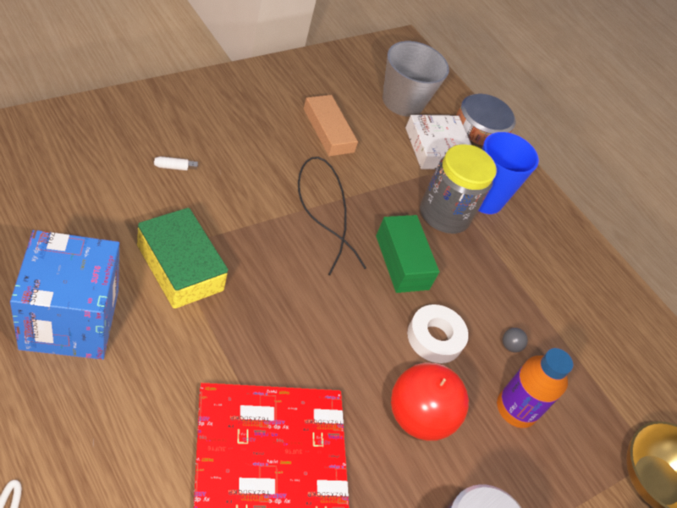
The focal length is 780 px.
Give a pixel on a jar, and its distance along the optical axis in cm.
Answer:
(458, 189), 96.1 cm

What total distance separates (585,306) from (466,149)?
25.4 centimetres

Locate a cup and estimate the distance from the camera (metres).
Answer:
(509, 158), 1.057 metres

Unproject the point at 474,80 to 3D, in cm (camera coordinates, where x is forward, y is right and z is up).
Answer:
(226.5, 39.4, 50.4)

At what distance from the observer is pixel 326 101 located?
109.9 cm

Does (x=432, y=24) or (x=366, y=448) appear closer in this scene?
(x=366, y=448)

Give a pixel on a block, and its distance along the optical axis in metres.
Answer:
(407, 254), 0.936 metres

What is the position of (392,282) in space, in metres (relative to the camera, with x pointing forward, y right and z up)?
(0.955, 0.066, -0.035)

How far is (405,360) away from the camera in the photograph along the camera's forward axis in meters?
0.892

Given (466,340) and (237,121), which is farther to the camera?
(237,121)

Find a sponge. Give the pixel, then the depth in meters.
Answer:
(181,257), 0.856 meters

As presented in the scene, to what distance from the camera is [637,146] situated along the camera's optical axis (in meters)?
2.250

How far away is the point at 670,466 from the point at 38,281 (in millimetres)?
707

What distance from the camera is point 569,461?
86.1 cm

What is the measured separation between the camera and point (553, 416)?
891mm

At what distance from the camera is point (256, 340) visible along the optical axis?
2.829ft

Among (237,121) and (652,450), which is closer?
(652,450)

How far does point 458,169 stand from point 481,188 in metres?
0.037

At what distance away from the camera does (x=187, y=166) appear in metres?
0.981

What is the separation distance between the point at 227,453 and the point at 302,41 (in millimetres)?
1461

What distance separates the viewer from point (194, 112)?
105.7cm
